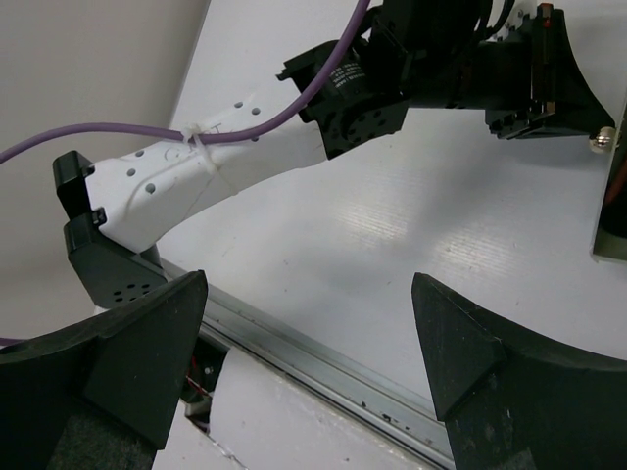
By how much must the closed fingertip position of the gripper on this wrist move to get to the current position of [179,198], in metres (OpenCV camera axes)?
(-0.102, -0.045, 0.141)

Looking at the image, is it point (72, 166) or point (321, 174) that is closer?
point (72, 166)

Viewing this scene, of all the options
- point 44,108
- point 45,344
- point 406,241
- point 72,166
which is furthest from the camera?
point 44,108

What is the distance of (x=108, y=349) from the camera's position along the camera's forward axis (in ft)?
0.270

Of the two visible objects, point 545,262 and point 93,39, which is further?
point 93,39

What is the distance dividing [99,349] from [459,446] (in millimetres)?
88

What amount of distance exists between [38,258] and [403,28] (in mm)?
761

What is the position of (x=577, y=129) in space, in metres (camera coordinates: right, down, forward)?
(0.228, -0.092, 0.340)

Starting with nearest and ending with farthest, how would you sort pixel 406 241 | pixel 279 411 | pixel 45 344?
pixel 45 344 → pixel 406 241 → pixel 279 411

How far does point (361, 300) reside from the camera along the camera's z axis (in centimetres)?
49.8

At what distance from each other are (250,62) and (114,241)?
510 mm

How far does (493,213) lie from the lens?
0.427 meters

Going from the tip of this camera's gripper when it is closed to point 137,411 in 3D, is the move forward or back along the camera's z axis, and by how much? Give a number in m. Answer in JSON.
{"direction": "back", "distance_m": 0.054}

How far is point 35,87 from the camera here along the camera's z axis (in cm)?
64.3

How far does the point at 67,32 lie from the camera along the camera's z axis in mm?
659

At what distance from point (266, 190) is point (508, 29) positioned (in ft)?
1.286

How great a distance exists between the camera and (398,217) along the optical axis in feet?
1.600

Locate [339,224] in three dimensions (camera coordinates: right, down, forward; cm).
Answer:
(2.4, -1.0, 53.3)

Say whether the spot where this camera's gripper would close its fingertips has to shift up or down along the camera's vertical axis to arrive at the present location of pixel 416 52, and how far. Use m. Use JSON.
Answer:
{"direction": "up", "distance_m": 0.148}

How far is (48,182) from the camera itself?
0.691 metres

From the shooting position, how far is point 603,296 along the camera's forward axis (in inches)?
14.25

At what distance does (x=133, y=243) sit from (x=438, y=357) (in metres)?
0.258

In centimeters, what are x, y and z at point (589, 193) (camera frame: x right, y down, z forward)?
(26.8, -3.9, 38.1)

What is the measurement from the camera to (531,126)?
34.2cm

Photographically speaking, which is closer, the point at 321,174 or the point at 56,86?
the point at 321,174

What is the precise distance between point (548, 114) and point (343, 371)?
1.218ft

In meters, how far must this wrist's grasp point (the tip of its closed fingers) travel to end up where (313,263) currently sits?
0.398
